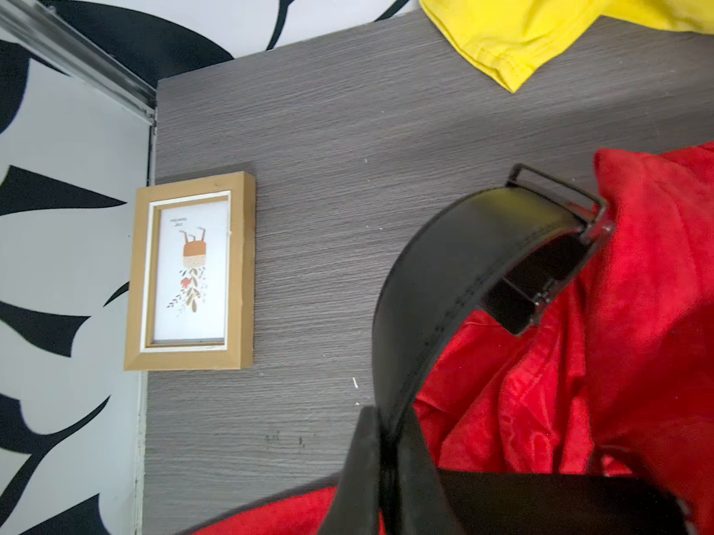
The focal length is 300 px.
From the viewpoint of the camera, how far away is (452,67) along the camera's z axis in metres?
0.308

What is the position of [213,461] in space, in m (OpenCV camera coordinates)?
(-0.144, 0.185, 0.325)

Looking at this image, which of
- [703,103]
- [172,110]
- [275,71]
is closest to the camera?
[703,103]

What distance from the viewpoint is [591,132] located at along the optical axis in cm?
26.1

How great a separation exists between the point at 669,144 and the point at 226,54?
0.493 meters

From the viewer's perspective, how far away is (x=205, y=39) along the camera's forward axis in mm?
371

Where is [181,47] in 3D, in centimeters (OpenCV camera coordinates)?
(-21.4, -25.5, 38.1)

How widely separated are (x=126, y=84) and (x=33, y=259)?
0.229 m

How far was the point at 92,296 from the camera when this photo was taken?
1.272 feet

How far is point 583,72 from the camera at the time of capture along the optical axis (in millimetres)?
269

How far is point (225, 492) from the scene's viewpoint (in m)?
0.317

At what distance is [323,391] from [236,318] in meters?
0.114

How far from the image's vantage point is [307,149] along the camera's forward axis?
1.134 ft

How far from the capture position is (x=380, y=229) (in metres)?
0.308

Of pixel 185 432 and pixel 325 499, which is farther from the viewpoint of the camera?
pixel 185 432

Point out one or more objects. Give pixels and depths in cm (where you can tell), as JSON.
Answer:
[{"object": "belt", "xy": [446, 260]}, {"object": "table", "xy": [316, 139], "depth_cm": 34.4}]

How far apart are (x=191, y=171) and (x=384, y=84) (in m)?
0.257

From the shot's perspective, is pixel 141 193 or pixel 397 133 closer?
pixel 397 133
